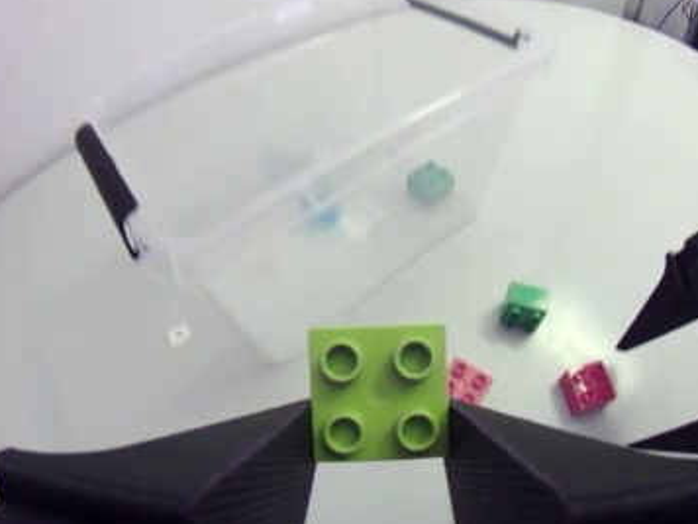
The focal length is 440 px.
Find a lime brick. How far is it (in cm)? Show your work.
Pixel: (381, 387)
Edge pixels: (309, 395), (446, 390)
Size in the image = √((446 − 309)² + (395 − 390)²) = 137 px
Physical size ≈ 3.2 cm
Depth = focal length × physical size ÷ size in the image = 440 × 3.2 ÷ 137 = 10.3 cm
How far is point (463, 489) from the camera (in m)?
0.08
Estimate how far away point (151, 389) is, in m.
0.31
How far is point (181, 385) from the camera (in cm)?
31.5
